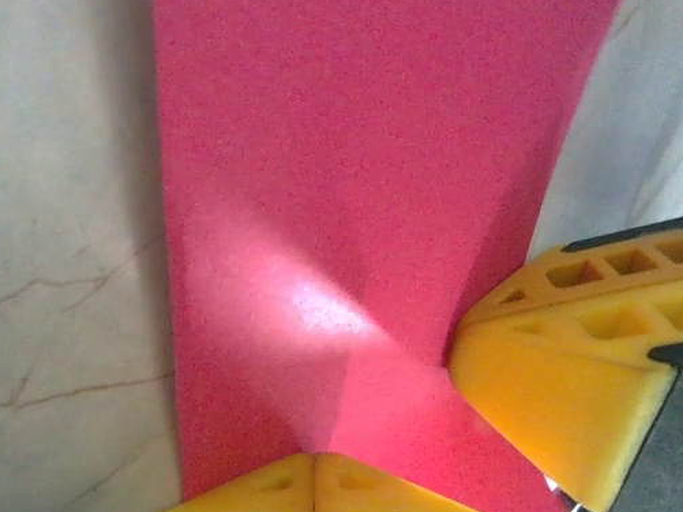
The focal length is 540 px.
Query: how far away is the paper at (383, 157) from the camera in this shot
[centimeters] Roughly is fine. Number only.
Result: 8
Query: Pixel (307, 142) or pixel (488, 93): which one is farther away from the camera?
Result: pixel (488, 93)
Query: Could you estimate how far pixel (291, 266) is from the camera, in centimeters? Roughly is fine. Number only.
Result: 7
Query: please estimate depth for pixel (501, 73)
[centimeters] Roughly is fine. Number only.
Result: 9
Query: Any idea how far the paper at (383, 157) is from pixel (337, 511), in centimeters? Roughly is fine. Number only.
Result: 5
Query: depth of pixel (38, 239)
[centimeters] Roughly is fine. Number only.
Result: 4
